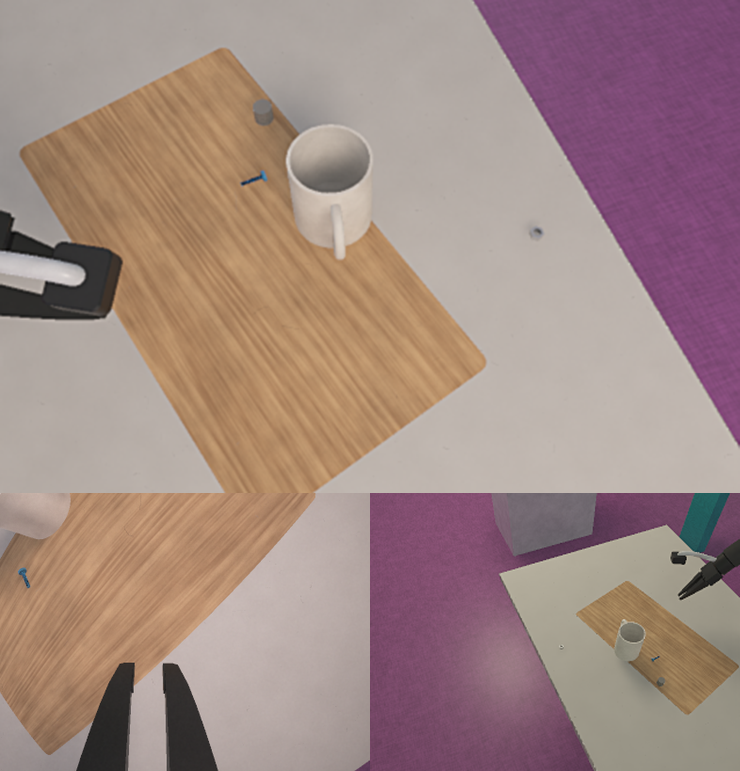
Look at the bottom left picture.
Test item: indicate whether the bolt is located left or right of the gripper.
Left
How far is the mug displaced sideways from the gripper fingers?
Left by 4.9 in
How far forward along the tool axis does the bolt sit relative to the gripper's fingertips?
5.9 in
